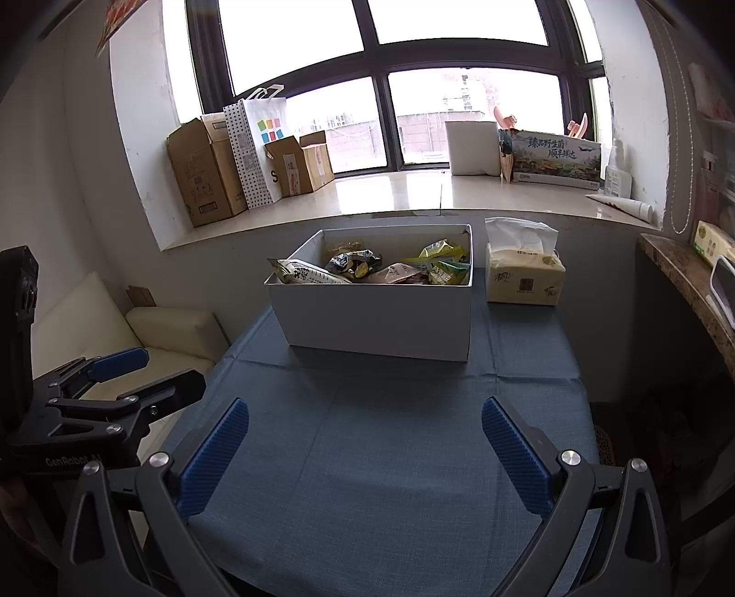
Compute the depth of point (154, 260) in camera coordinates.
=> Point (154, 260) lies at roughly 84.1 centimeters from the camera.
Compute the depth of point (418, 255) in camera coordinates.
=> Point (418, 255) lies at roughly 50.5 centimeters from the camera.
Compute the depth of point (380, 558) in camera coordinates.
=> Point (380, 558) lies at roughly 19.1 centimeters from the camera.
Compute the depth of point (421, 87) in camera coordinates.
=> Point (421, 87) lies at roughly 76.2 centimeters from the camera.
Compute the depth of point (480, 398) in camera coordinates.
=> Point (480, 398) lies at roughly 31.6 centimeters from the camera.
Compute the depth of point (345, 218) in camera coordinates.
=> Point (345, 218) lies at roughly 57.5 centimeters from the camera.
